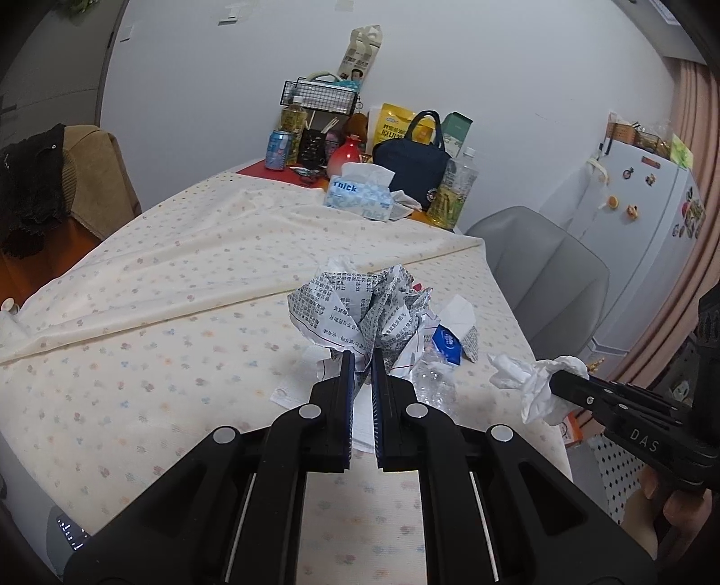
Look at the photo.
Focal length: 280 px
Operator: Along the viewing direction, how far away is the crumpled printed paper at (351, 310)? Use mm. Number only.
Robot: 135
Operator: the tissue at (535, 382) further than 90 millimeters from cam
Robot: Yep.
Operator: Measure the crumpled printed paper at (351, 310) to the tissue at (535, 382), straight line. Use mm. Number only.
Robot: 153
Operator: Depth of the spot at pixel (186, 347) from the viewer? Use mm. Number only.
Robot: 212
Operator: depth check: the spot at pixel (302, 88) vs the spot at pixel (181, 146), which is farther
Robot: spot at pixel (181, 146)
Operator: is the spot at pixel (566, 249) further away than 1000 millimeters from cam
Robot: Nope.
Operator: which is nearer, the spot at pixel (553, 145) or the spot at pixel (393, 320)
Robot: spot at pixel (393, 320)
